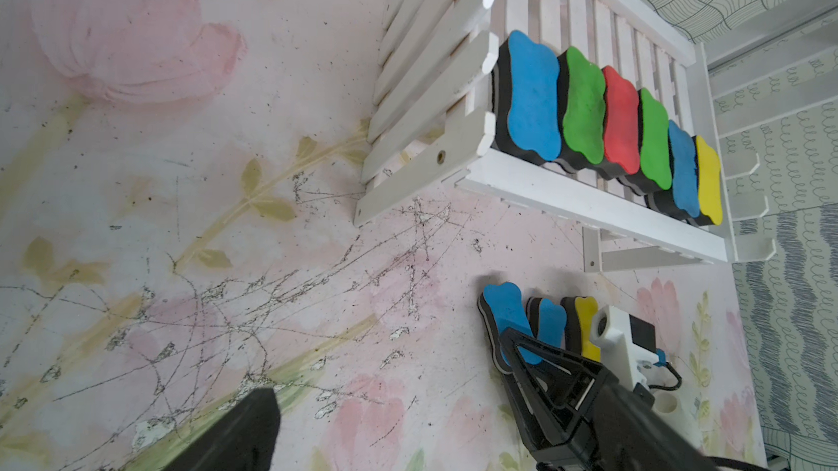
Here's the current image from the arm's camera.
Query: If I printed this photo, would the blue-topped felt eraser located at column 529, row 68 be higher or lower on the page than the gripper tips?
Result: Higher
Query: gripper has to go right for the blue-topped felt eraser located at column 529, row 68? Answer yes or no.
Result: Yes
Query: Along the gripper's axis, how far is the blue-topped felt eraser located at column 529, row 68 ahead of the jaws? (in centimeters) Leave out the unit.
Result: 14.4
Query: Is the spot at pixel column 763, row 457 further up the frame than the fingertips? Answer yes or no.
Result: No
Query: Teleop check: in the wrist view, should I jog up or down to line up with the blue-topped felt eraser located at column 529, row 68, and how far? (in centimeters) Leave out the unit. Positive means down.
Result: -7.2
